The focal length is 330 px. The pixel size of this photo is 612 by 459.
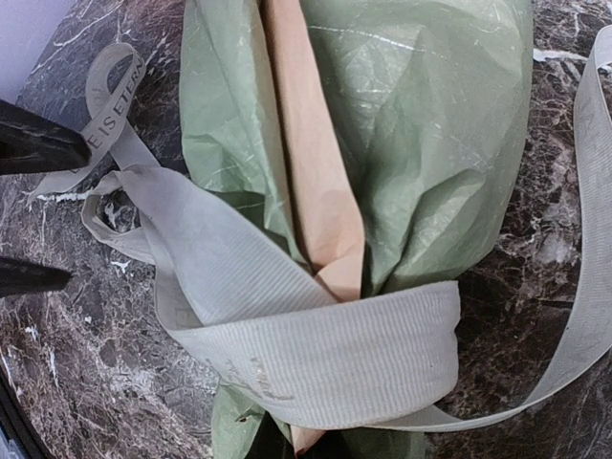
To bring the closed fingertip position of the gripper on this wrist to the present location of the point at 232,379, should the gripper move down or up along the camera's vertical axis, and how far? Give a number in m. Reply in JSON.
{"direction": "up", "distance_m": 0.023}

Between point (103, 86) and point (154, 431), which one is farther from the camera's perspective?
point (103, 86)

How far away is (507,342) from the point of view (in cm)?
8.6

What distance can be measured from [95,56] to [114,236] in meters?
0.228

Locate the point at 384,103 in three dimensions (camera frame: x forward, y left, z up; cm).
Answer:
(6.0, -1.7, 2.5)

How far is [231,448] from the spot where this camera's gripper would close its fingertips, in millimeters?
41

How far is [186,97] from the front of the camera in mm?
99

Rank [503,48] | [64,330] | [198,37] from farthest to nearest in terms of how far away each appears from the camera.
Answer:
1. [64,330]
2. [198,37]
3. [503,48]

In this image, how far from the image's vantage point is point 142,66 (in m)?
0.189

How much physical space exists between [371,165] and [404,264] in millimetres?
21

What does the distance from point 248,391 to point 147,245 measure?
0.110 m

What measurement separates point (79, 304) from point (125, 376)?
6.2 cm

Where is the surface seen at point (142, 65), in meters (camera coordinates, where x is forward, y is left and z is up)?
(0.189, 0.106, 0.114)

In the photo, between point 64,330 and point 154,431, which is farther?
point 64,330

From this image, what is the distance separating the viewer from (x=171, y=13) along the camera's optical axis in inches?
8.27

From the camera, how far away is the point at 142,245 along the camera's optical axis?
0.148 meters

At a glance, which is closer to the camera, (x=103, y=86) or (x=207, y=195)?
(x=207, y=195)

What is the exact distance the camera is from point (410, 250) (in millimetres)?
62

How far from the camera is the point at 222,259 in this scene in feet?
0.238

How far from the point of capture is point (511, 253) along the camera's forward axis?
9.2 centimetres

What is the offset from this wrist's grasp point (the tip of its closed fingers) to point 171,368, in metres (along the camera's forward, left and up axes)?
(0.040, 0.058, -0.011)

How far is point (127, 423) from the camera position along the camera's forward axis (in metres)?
0.138

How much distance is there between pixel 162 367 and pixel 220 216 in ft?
0.322

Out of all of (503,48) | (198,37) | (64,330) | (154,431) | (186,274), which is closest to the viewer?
(503,48)

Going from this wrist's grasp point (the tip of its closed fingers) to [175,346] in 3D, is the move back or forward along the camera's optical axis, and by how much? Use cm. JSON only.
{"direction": "forward", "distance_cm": 4.1}

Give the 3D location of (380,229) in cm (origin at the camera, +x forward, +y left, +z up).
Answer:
(6.1, -1.6, 0.0)

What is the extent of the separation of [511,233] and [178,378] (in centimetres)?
14.6
